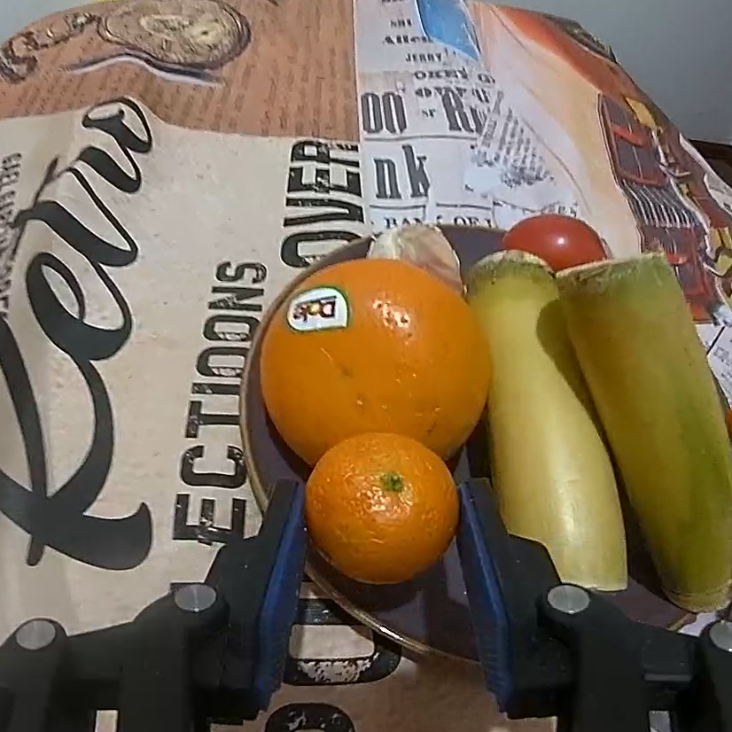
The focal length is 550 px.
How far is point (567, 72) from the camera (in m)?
0.402
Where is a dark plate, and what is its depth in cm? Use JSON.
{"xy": [437, 626], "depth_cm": 13.6}
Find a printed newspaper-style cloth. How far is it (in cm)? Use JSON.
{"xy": [30, 317], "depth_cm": 18.6}
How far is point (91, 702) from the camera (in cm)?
6.0
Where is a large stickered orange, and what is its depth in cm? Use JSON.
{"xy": [376, 359], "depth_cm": 13.9}
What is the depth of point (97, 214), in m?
0.233
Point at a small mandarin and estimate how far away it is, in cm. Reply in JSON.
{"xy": [381, 505], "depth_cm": 10.3}
